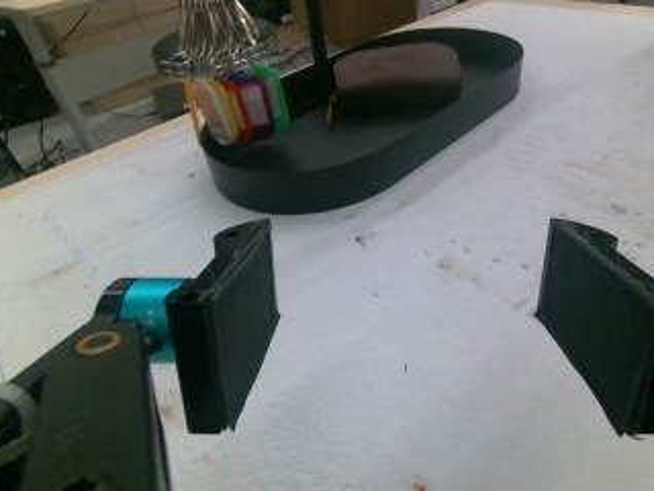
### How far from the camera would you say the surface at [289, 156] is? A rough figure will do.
About 0.34 m

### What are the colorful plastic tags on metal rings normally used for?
Labeling keys

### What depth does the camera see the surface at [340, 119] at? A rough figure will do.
About 0.37 m

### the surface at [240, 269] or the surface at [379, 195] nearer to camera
The surface at [240, 269]

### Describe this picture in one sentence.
Two black gripper fingers are open over a worn white tabletop, with a dark oval tray behind them that holds a brown pouch and has colorful key tags hanging over it.

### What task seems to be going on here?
A gripper seems to be positioned to pick up or place something at the dark container on the table, though it isn't holding anything yet.

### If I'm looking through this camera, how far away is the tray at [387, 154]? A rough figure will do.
About 0.27 m

